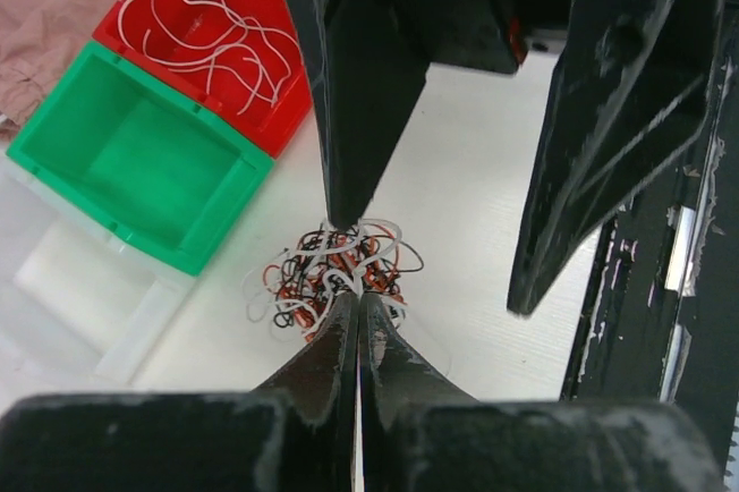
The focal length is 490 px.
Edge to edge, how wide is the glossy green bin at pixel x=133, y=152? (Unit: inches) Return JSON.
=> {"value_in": 4.6}
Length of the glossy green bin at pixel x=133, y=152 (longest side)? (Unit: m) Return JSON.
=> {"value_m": 0.185}
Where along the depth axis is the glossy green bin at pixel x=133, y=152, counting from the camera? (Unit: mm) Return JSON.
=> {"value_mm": 470}
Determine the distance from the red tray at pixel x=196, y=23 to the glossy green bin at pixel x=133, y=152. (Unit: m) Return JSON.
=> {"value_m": 0.143}
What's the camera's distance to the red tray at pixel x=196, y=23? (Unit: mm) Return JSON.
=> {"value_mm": 484}
